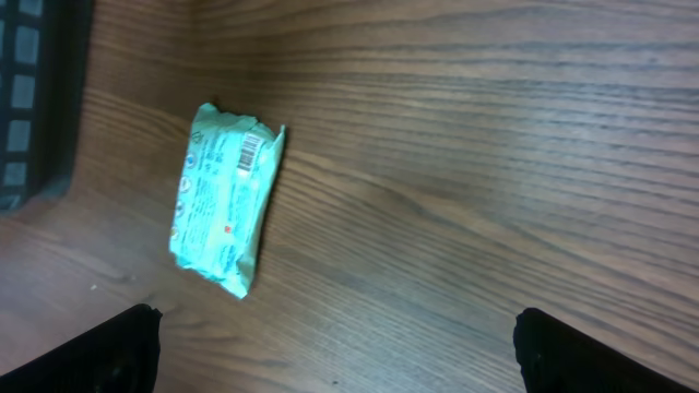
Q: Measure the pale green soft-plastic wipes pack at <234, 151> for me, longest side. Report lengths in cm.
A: Best guess, 12.5 cm.
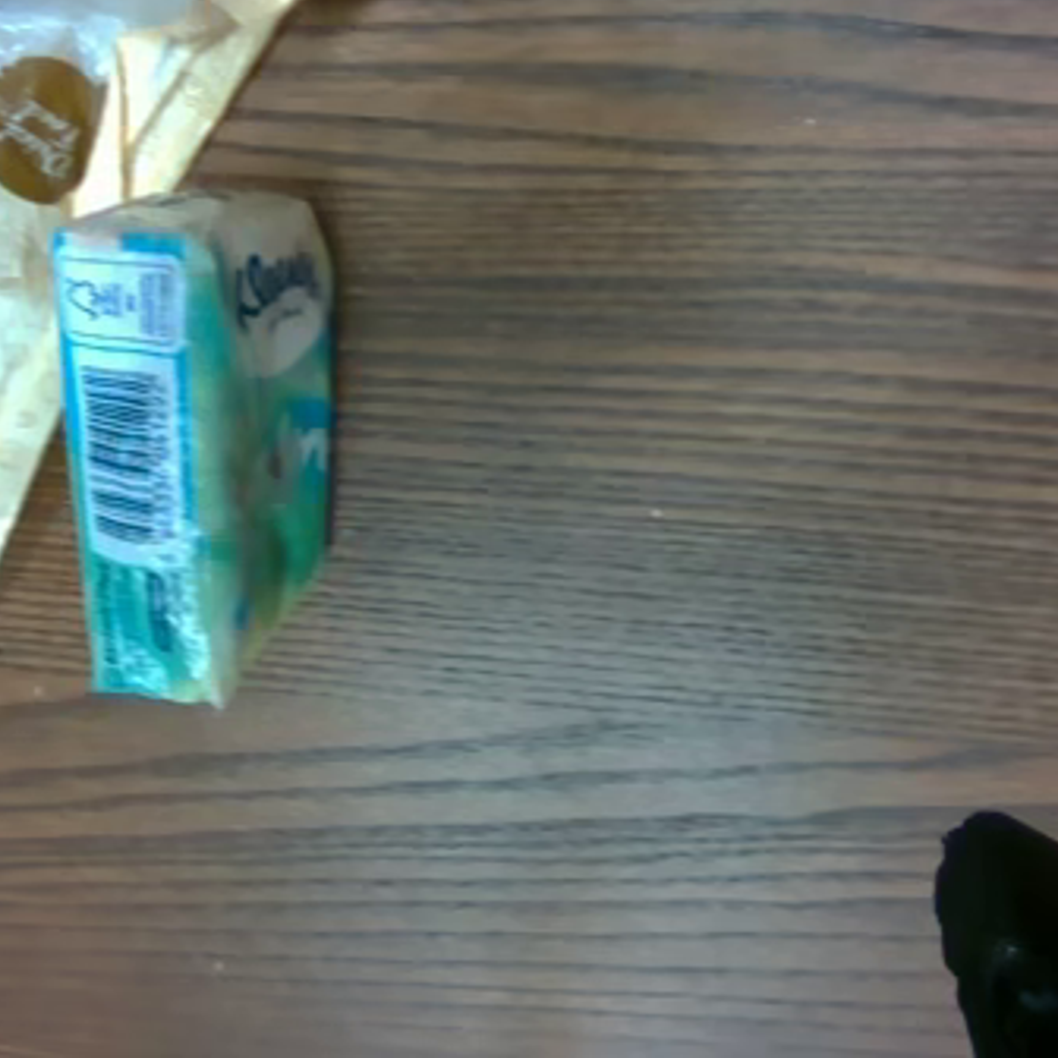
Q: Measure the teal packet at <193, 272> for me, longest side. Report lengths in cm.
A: Best guess, 7.7 cm.
